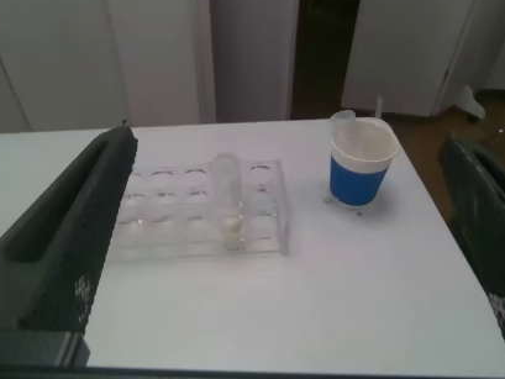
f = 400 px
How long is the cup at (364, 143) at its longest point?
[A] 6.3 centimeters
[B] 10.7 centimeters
[B]

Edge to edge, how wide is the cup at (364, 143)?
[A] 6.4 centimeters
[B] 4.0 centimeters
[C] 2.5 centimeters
[A]

